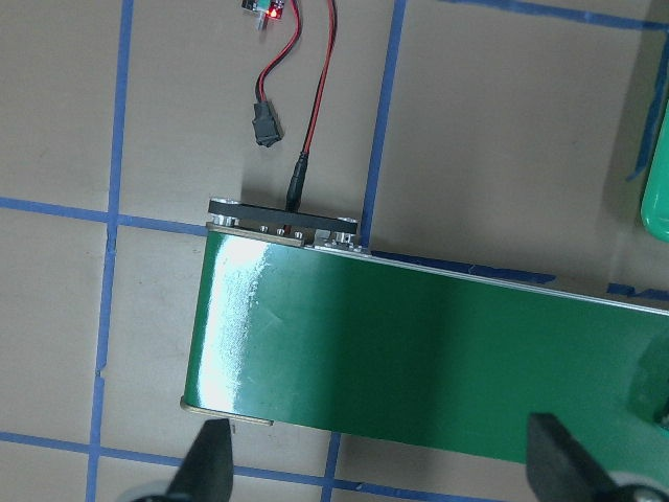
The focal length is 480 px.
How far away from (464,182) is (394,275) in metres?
0.126

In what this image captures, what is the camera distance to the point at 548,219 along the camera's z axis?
1.499ft

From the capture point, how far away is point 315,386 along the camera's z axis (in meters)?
0.406

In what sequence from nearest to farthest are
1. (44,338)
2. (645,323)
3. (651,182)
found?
(645,323) < (651,182) < (44,338)

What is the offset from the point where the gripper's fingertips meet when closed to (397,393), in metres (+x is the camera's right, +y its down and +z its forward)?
(0.038, 0.060, 0.246)

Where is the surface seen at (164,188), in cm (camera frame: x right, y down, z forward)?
(-16.3, -6.1, 45.7)

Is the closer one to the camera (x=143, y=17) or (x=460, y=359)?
(x=460, y=359)

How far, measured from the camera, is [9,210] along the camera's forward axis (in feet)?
1.512

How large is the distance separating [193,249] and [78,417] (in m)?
0.213

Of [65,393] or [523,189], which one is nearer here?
[523,189]

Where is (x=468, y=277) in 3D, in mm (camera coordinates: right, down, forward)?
(107, 20, 394)

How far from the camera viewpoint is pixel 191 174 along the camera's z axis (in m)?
0.454

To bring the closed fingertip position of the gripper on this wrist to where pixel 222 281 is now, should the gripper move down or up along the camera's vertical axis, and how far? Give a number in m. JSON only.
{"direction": "up", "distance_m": 0.034}

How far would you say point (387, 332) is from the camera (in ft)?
1.314

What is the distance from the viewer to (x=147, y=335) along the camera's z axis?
0.477m

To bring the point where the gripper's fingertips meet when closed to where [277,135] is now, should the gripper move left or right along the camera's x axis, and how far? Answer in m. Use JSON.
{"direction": "left", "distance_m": 0.066}

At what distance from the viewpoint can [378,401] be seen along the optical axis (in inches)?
16.02

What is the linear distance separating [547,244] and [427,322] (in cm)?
15.4

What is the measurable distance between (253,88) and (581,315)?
13.61 inches

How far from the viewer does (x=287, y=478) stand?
497 millimetres

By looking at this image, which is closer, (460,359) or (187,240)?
(460,359)

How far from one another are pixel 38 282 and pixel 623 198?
0.565 metres

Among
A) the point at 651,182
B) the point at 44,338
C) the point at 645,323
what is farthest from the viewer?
the point at 44,338

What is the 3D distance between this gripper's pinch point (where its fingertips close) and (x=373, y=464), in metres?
0.370

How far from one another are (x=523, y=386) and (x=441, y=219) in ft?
0.536

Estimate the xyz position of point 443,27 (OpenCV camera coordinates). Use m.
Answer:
(0.095, -0.202, 0.434)

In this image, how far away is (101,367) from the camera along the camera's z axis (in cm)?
48.3
